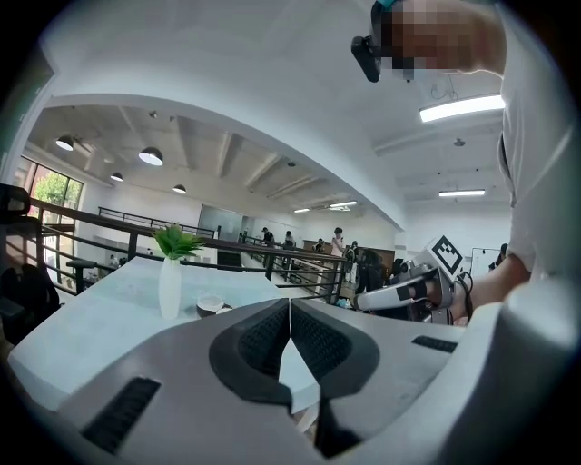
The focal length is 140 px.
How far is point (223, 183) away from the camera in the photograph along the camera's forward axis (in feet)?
15.546

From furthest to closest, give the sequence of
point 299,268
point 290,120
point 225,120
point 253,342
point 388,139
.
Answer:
point 299,268 > point 388,139 > point 290,120 > point 225,120 > point 253,342

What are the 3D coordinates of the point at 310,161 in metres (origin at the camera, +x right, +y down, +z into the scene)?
(0.270, -0.891, 1.626)

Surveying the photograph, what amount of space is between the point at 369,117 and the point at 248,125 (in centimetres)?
224.2

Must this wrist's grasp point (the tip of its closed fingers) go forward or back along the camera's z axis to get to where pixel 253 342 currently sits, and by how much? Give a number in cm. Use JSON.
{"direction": "back", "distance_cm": 4.7}

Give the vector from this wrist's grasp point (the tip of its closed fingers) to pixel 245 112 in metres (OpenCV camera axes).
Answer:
(-0.455, -1.285, 1.009)

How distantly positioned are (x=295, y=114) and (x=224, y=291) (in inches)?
80.42

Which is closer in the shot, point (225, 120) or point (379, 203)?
point (225, 120)

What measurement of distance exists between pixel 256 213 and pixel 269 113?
4277 millimetres

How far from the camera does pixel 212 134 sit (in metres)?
2.896

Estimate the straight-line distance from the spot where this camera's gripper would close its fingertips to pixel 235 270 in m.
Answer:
1.234

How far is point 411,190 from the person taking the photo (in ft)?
10.843

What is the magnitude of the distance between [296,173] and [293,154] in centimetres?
276.3

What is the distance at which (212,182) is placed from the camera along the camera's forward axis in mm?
4546

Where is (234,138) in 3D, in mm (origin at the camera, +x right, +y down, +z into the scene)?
(-1423, -2434, 3065)

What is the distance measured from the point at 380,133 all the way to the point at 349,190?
1.505 m

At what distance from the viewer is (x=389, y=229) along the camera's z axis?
13.398 ft

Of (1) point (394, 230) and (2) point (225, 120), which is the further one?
(1) point (394, 230)

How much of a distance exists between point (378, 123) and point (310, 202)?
3.564 m

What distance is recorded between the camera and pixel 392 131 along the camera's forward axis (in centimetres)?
192.8

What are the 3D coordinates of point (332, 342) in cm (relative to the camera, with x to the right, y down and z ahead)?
(2.4, 6.1, 6.0)

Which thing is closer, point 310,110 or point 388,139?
point 310,110

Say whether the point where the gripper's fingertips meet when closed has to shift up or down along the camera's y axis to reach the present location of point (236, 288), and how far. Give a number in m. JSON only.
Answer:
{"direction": "down", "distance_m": 0.291}

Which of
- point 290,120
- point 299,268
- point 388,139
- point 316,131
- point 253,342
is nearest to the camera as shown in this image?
point 253,342

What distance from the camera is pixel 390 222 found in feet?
10.922

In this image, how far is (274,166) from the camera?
3.997m

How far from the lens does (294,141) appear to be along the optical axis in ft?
4.763
